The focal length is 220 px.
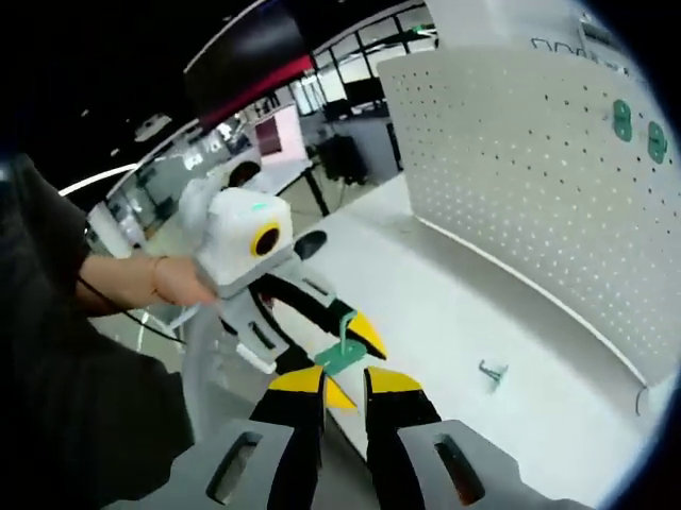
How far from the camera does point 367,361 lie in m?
0.32

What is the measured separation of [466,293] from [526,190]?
198mm

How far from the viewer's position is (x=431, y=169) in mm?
376

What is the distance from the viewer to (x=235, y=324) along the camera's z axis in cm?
14.5

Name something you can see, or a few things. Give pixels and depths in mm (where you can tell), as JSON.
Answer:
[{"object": "green hook assembly", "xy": [343, 350], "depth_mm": 169}, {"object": "mounting plate", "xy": [532, 180]}]

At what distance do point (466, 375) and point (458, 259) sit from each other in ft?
0.74

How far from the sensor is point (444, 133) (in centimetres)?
29.5

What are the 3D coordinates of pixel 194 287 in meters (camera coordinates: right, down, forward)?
(-0.132, 0.021, 0.166)

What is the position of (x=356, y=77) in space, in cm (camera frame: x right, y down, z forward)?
(25.3, -379.9, 342.1)

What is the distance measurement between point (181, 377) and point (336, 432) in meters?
0.22

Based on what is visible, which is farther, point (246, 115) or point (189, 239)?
point (246, 115)

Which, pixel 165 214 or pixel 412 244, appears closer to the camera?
pixel 412 244

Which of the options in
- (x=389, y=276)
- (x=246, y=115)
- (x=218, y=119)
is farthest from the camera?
(x=246, y=115)

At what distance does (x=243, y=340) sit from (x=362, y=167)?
276.2 centimetres

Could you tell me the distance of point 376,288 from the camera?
0.42 m

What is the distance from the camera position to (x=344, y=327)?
0.18m

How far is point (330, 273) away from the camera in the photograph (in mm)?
485

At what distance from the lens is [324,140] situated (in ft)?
8.50
